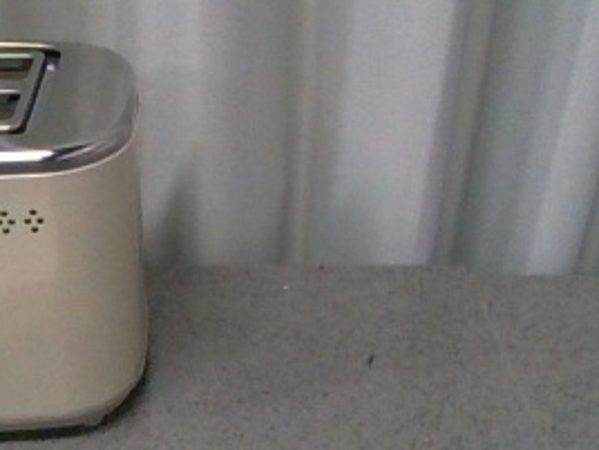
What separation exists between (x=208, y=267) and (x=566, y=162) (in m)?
0.263

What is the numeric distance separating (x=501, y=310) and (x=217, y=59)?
0.851 ft

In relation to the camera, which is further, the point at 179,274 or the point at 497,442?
the point at 179,274

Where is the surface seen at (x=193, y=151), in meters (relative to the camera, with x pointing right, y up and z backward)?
(-0.076, 0.052, -0.624)

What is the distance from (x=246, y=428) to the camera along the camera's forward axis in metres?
0.510

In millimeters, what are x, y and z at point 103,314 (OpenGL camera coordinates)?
(-102, -47, -458)

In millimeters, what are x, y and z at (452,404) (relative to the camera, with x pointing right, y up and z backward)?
(89, -106, -540)

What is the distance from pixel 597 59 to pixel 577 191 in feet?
0.328

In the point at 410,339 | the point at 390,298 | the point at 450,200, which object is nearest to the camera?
the point at 410,339

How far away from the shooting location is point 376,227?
2.213 feet

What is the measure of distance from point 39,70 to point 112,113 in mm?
63

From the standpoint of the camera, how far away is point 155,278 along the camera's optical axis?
63.8 centimetres

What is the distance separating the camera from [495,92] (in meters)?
0.658

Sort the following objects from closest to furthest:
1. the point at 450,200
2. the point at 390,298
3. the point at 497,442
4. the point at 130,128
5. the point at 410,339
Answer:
1. the point at 130,128
2. the point at 497,442
3. the point at 410,339
4. the point at 390,298
5. the point at 450,200

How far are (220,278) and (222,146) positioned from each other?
0.314ft

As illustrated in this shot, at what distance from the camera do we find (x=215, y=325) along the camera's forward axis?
593mm

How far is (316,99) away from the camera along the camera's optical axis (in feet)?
2.144

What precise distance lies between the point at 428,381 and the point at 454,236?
18.3 cm

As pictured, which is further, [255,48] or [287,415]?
[255,48]

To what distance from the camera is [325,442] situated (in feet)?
1.652

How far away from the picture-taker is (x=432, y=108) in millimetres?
606

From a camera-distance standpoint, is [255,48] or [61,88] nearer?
[61,88]

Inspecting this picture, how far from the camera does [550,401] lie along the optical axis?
54.9 cm
